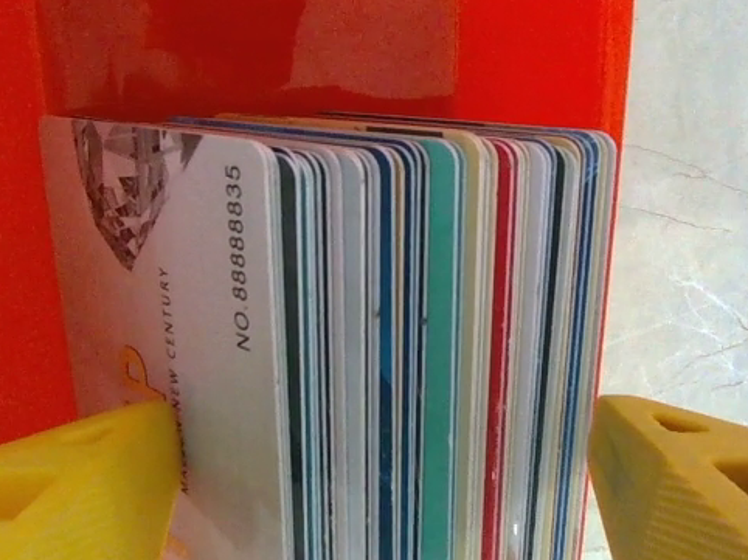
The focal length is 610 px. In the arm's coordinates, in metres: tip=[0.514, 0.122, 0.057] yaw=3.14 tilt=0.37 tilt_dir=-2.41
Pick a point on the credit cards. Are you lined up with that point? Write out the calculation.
Credit cards: at (396, 357)
Spot straight below the gripper: (382, 433)
Offset right in the image ≈ -0.001 m
Offset up in the image ≈ 0.018 m
Image right, in the arm's axes = (cos(yaw), sin(yaw)) = (cos(3.14), sin(3.14)) = (-1.000, 0.002)
Image up, in the arm's axes = (-sin(yaw), cos(yaw)) = (-0.002, -1.000)
Move = offset right * image right + offset up * image up = -0.001 * (-1.000, 0.002) + 0.018 * (-0.002, -1.000) = (0.001, -0.018) m
New position = tip + move = (0.514, 0.122) + (0.001, -0.018) = (0.515, 0.104) m
Distance to move = sqrt(0.001^2 + (-0.018)^2) = 0.018 m
Lined up (within 0.02 m)? 0.018 < 0.02, so yes
